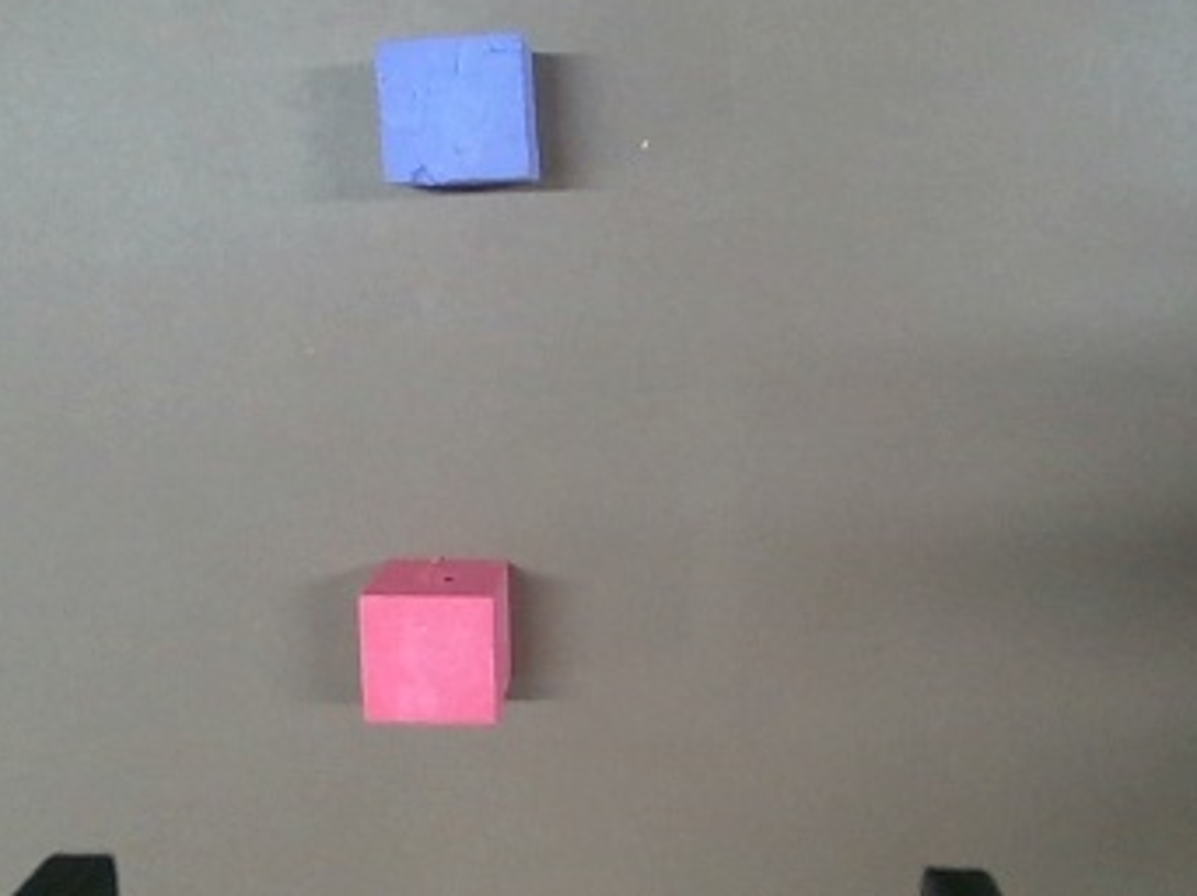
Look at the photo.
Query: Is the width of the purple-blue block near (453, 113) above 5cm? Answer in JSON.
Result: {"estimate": true}
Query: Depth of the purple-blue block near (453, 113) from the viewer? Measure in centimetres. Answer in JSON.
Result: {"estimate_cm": 56.3}
